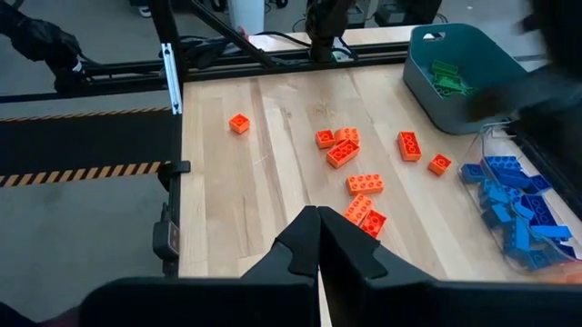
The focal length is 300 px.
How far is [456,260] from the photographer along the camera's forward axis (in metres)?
0.486

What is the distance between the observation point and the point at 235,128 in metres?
0.620

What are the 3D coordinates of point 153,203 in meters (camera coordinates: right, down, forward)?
(-0.692, 0.192, 1.463)

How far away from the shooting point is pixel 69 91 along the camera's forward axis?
2.200 ft

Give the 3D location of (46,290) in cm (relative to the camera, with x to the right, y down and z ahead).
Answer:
(-101.6, 51.8, 121.0)

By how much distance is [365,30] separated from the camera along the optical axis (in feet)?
2.885

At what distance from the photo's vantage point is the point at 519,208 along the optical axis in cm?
51.1

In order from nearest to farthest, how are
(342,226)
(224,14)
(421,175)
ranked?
(342,226) < (421,175) < (224,14)

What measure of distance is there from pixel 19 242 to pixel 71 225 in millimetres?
210

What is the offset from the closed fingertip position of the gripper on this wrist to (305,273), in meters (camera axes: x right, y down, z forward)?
(-0.008, 0.003, -0.050)

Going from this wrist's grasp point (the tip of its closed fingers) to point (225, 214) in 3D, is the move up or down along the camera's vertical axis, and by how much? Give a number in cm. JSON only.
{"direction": "down", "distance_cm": 6.8}

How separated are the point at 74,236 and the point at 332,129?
4.452ft

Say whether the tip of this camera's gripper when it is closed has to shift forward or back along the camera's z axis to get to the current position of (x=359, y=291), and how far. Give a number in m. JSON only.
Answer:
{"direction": "back", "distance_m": 0.048}

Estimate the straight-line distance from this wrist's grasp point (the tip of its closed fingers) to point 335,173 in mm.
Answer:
476

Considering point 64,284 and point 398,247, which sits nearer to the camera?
point 398,247

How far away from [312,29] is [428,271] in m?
0.576

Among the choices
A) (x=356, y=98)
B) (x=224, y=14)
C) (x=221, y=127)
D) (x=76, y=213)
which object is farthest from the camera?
(x=224, y=14)

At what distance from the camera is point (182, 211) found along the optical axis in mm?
518

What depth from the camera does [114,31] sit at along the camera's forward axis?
7.458ft

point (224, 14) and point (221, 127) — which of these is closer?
point (221, 127)

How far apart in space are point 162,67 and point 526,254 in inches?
32.59

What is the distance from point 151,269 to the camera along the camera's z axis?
4.204 ft

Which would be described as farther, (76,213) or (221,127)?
(76,213)

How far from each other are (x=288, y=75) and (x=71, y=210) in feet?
4.363

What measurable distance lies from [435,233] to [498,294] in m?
0.539

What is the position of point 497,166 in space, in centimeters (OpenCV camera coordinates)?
(39.9, 0.3, 56.8)

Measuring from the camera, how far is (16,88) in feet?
6.239
